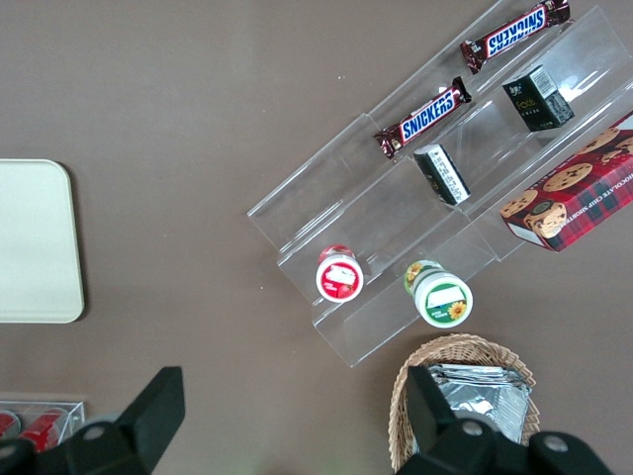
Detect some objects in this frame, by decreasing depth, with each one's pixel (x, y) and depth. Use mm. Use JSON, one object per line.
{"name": "wicker basket", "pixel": [462, 348], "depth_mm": 623}
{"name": "clear acrylic tiered shelf", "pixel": [348, 193], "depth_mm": 592}
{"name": "clear plastic bin", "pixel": [353, 159], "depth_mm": 583}
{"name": "silver foil packet", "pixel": [500, 395], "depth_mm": 579}
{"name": "brown candy bar", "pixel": [392, 139], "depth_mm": 515}
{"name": "small black box", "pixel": [437, 166], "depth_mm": 427}
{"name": "white round container", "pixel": [339, 278], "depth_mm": 398}
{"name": "white round container", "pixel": [441, 298], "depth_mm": 371}

